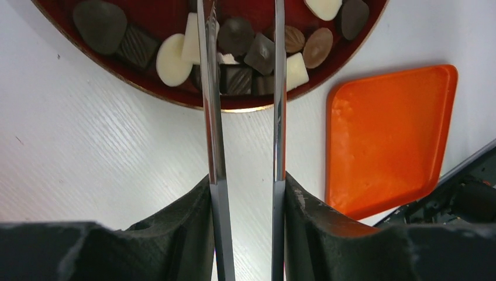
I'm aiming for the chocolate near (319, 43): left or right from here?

The chocolate near (319, 43)? right.

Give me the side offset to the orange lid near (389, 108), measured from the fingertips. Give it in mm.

Should be 167 mm right.

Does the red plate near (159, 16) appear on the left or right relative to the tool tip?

I'd say left.

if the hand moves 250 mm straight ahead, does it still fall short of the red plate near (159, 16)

No.

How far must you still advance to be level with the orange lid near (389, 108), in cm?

13.9 cm ahead.

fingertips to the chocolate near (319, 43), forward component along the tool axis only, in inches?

Approx. 5.1 in.

